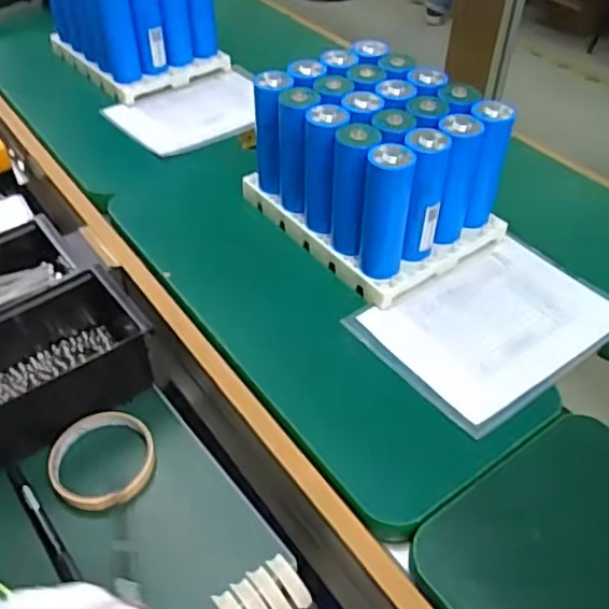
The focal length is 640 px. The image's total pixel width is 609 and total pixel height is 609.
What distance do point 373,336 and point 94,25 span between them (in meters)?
0.60

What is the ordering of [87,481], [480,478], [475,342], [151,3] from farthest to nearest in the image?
1. [151,3]
2. [475,342]
3. [87,481]
4. [480,478]

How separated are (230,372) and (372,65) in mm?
348

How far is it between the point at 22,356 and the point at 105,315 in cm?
8.6

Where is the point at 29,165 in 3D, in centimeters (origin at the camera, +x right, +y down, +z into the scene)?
(-37.4, -18.9, 86.8)

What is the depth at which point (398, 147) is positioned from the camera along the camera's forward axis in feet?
1.77

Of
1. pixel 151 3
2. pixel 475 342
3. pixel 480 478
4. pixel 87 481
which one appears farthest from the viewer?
pixel 151 3

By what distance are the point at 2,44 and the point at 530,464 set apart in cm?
105.5

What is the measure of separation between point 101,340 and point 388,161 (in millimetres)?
326

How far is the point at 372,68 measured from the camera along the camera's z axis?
650 mm

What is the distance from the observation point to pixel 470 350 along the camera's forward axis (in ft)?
1.88

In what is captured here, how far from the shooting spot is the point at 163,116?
2.820ft

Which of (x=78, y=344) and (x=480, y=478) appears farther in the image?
(x=78, y=344)

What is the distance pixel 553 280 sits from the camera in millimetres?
657

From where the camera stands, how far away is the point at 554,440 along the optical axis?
0.51 metres

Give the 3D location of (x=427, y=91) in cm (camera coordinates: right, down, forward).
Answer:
(11.9, -20.6, 61.9)

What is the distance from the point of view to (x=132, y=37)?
2.828 ft

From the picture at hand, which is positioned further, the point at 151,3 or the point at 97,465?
the point at 151,3

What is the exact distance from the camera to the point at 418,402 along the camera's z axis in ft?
1.77

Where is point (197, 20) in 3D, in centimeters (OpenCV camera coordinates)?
(-15.2, -40.2, 90.6)

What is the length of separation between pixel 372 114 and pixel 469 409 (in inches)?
10.90

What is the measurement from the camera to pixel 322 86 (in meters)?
0.62
